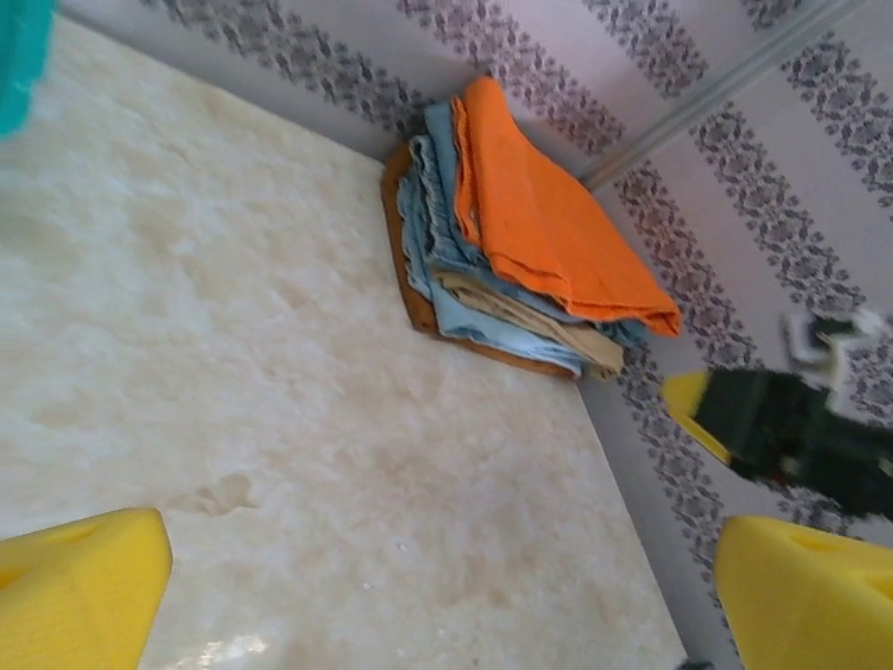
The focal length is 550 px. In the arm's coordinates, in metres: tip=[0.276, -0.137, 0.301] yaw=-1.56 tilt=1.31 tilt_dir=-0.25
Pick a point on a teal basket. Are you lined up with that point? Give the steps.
Teal basket: pixel (32, 34)
Where the gripper would land if lowered vertically: below the picture
Error right in the picture ≈ -0.154 m
Error up in the picture ≈ 0.294 m
Picture right, in the arm's axes = (cos(yaw), sin(yaw)) = (cos(-1.56), sin(-1.56)) = (0.011, -1.000)
Picture up, in the arm's axes = (-sin(yaw), cos(yaw)) = (1.000, 0.011)
Move = error right · picture right + error up · picture up = -0.154 · (0.011, -1.000) + 0.294 · (1.000, 0.011) = (0.292, 0.157) m
Target = tip + move = (0.276, -0.137) + (0.292, 0.157) = (0.568, 0.020) m
Distance to move = √(0.292² + 0.157²) = 0.332 m
Lined up (within 0.02 m)? 0.332 ≥ 0.02, so no
